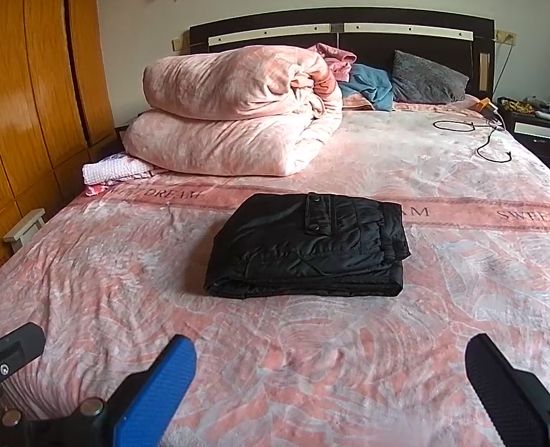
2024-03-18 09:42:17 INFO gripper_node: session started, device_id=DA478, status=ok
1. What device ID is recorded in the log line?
The device ID recorded in the log line is DA478.
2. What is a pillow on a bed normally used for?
Resting your head
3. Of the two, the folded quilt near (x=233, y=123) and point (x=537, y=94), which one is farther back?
point (x=537, y=94)
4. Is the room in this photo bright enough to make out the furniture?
Yes, the room is lit well enough to see the furniture clearly.
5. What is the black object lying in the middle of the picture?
It is a folded black garment that looks like a padded jacket.
